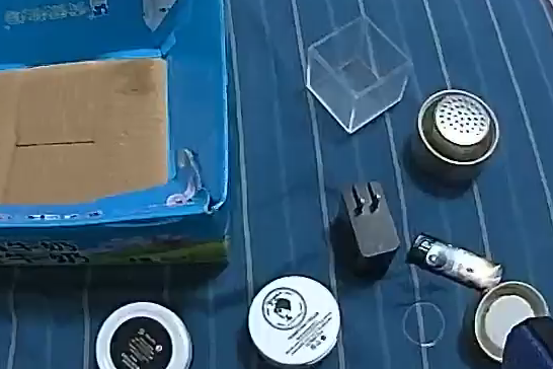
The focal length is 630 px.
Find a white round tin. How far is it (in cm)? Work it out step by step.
Location: (294, 321)
Opposite edges: (247, 322), (340, 322)
Size in the image = 340 − 247 = 93 px
Actual size ≈ 6.7 cm
Distance from the camera = focal length × actual size ÷ size in the image = 630 × 6.7 ÷ 93 = 45.4 cm
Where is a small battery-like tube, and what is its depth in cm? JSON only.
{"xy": [454, 261], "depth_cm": 47.0}
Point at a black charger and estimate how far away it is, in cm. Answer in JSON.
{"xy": [369, 227], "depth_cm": 44.9}
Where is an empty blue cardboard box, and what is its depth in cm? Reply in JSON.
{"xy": [205, 82], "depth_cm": 48.6}
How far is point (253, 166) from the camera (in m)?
0.531
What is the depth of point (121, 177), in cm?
53.1
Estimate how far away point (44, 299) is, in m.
0.485
